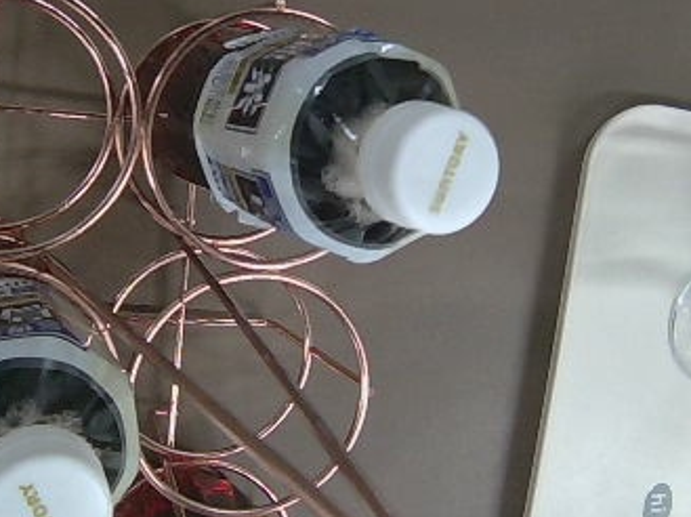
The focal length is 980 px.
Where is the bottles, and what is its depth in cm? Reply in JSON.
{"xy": [425, 162], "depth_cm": 25.0}
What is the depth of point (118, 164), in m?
0.430
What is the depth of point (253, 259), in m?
0.443
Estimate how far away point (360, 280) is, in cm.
46.3
